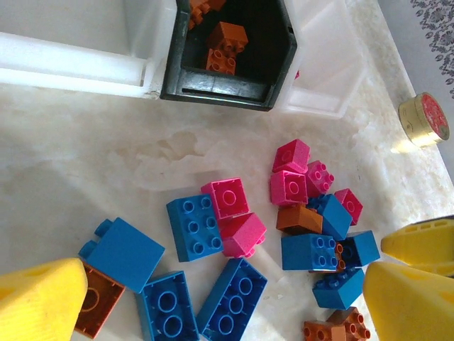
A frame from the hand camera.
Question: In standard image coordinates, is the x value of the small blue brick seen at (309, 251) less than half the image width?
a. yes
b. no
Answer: b

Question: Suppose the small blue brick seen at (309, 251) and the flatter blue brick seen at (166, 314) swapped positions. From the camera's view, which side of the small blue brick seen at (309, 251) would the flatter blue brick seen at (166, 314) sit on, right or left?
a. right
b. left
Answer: a

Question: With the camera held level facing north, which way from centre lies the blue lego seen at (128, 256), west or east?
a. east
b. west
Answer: b

